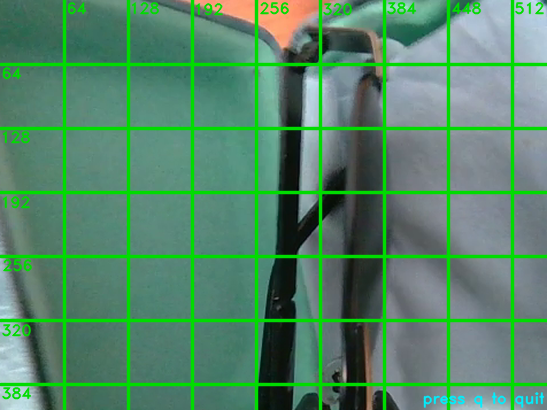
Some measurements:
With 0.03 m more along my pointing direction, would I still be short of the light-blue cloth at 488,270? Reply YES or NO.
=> NO
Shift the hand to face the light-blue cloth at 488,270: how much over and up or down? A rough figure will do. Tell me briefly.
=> Correction is 0.03 m right and 0.03 m up.
